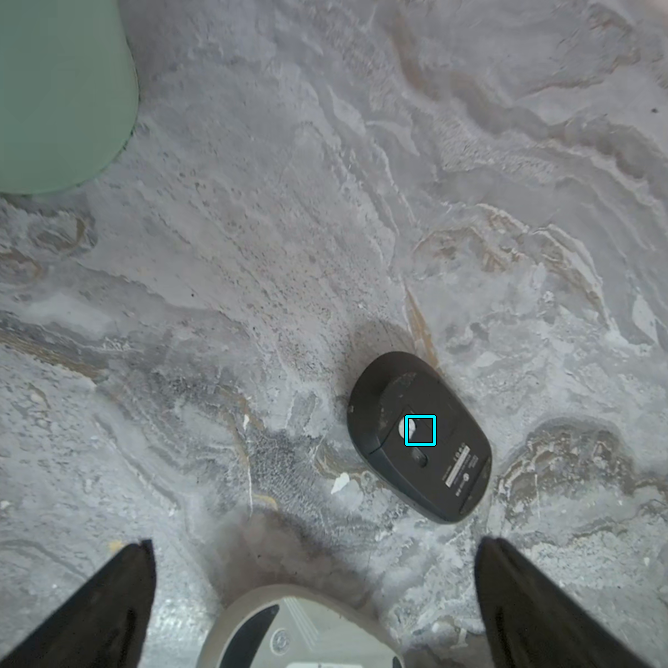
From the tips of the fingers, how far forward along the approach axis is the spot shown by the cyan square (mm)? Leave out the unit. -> 86
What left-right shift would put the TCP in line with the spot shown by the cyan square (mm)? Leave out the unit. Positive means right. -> 53
